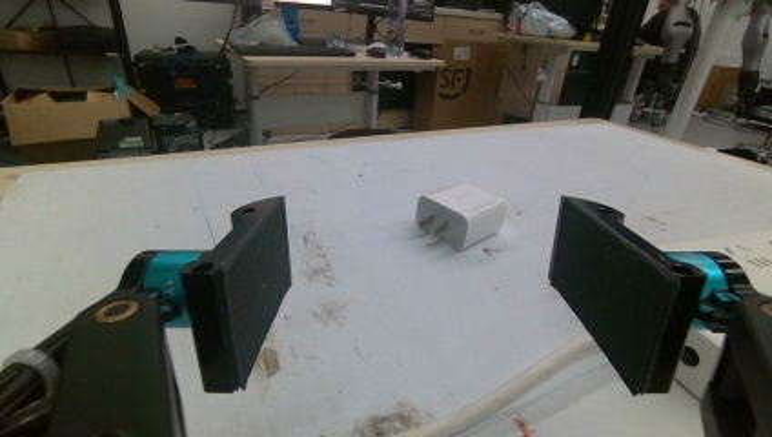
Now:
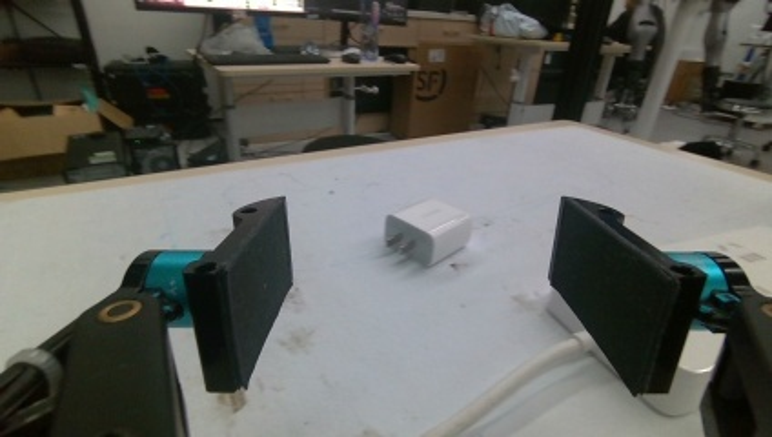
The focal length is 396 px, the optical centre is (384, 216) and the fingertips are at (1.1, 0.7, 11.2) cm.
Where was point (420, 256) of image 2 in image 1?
[452, 239]
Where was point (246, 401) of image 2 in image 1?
[280, 367]
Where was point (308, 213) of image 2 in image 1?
[338, 194]
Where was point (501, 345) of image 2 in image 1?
[537, 328]
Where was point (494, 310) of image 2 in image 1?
[528, 295]
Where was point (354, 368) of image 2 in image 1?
[387, 342]
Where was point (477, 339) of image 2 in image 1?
[512, 322]
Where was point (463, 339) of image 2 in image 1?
[497, 321]
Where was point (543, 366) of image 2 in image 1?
[581, 352]
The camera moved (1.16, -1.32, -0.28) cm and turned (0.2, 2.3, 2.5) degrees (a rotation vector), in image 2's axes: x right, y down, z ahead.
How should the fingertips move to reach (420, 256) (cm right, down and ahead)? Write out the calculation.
Match in image 1: (452, 239)
Lens distortion: small
Corrected for the turn = (452, 239) rotated by (-0.2, -2.3, -2.5) degrees = (437, 238)
Shift in y = 238 - 256 = -18 px
Pixels from centre = 238 - 216 = 22 px
Depth = (focal length × move down - pixels from centre × move ahead) / shift = (396 × (-1.32) - 22 × (-0.28)) / (-18) = (-522.72 - (-6.16)) / (-18) = -516.56 / (-18) = 28.7 cm
Right of the camera = (x - centre x) × depth / focal length = (420 - 384) × 28.7 / 396 = 2.6 cm
Down from the camera = (y - centre y) × depth / focal length = (256 - 216) × 28.7 / 396 = 2.9 cm
Offset = (right, down, depth) - fingertips = (2.6, 2.9, 28.7) - (1.1, 0.7, 11.2) = (1.5, 2.2, 17.5) cm
Between the fingers? no
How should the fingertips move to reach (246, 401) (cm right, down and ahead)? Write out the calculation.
Match in image 1: (280, 367)
Lens distortion: small
Corrected for the turn = (280, 367) rotated by (-0.2, -2.3, -2.5) degrees = (270, 375)
Shift in y = 375 - 401 = -26 px
Pixels from centre = 375 - 216 = 159 px
Depth = (focal length × move down - pixels from centre × move ahead) / shift = (396 × (-1.32) - 159 × (-0.28)) / (-26) = (-522.72 - (-44.52)) / (-26) = -478.2 / (-26) = 18.4 cm
Right of the camera = (x - centre x) × depth / focal length = (246 - 384) × 18.4 / 396 = -6.4 cm
Down from the camera = (y - centre y) × depth / focal length = (401 - 216) × 18.4 / 396 = 8.6 cm
Offset = (right, down, depth) - fingertips = (-6.4, 8.6, 18.4) - (1.1, 0.7, 11.2) = (-7.5, 7.9, 7.2) cm
Between the fingers? no
